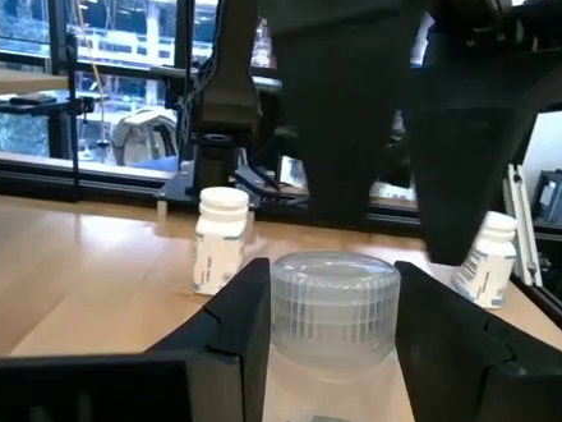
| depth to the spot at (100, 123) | 3.047 metres |
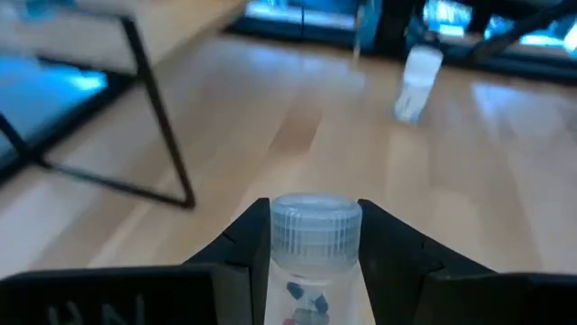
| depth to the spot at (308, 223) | 0.086 metres |
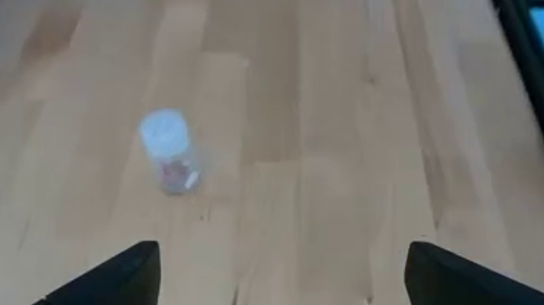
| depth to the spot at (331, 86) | 0.427 metres |
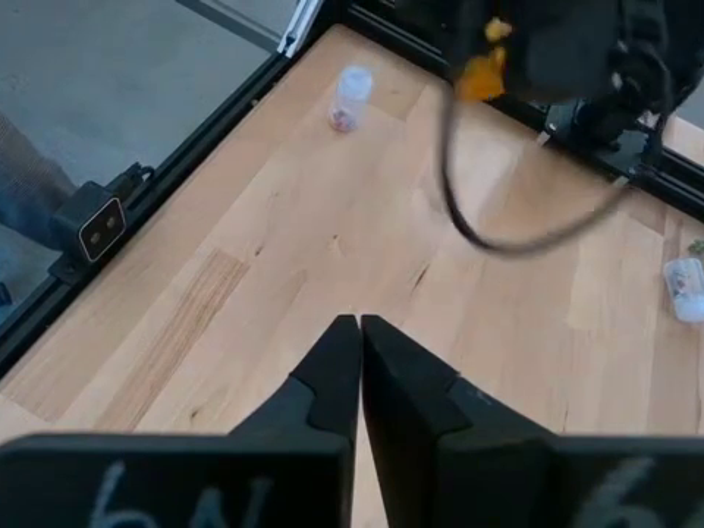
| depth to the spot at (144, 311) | 0.362 metres |
